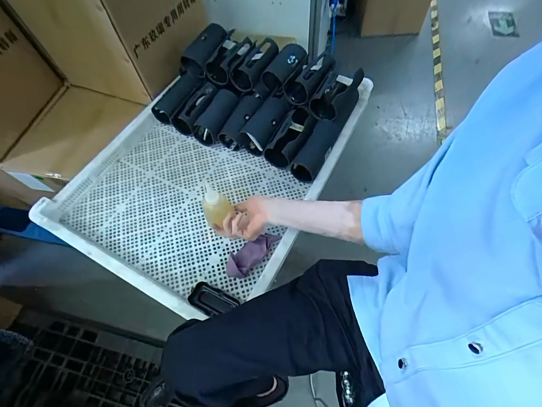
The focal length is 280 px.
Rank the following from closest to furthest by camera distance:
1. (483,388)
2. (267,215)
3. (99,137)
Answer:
(483,388)
(267,215)
(99,137)

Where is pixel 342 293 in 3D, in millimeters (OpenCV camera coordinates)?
(134, 169, 520)

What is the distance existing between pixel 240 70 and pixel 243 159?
24.5 centimetres

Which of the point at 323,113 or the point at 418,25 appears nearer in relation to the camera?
the point at 323,113

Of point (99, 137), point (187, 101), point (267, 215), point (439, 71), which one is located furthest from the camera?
point (439, 71)

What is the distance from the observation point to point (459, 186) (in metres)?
0.288

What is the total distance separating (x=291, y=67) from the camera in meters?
0.786

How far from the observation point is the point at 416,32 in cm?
178.2

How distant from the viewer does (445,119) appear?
4.643 feet

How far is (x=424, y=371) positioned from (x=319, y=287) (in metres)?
0.253

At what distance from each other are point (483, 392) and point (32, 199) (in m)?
1.320

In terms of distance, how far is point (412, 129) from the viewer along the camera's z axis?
1.406 m

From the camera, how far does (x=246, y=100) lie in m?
0.803

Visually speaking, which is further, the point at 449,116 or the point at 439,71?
the point at 439,71

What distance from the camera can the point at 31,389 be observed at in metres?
0.882

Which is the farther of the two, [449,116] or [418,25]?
[418,25]

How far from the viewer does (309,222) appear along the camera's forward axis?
0.498 meters

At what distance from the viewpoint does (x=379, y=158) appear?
1331mm

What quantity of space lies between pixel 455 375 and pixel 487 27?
2304 millimetres

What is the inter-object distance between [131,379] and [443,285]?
37.52 inches

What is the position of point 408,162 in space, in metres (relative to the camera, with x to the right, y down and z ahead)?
(0.674, -0.199, 1.359)

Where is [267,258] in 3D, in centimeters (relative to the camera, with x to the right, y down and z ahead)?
(-0.9, 12.7, 63.9)

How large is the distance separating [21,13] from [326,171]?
3.335 ft
